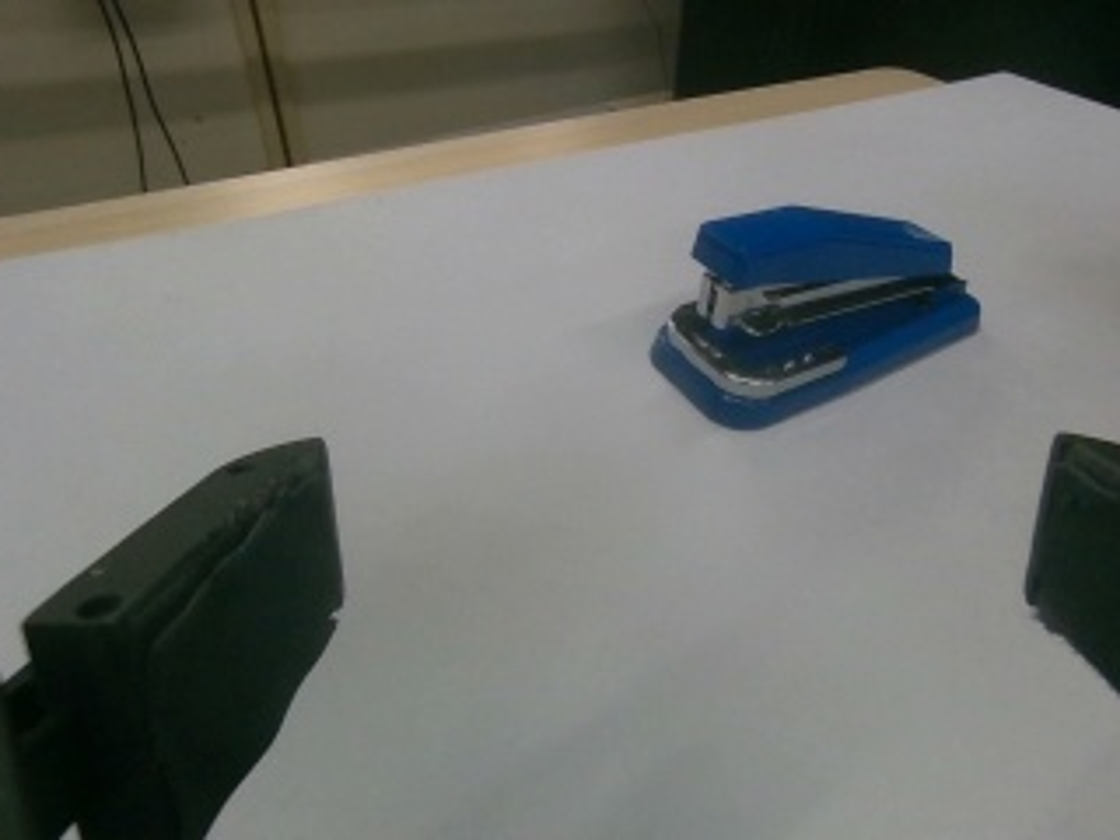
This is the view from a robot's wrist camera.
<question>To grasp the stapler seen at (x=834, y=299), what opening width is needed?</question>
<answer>It's about 68 millimetres across.</answer>
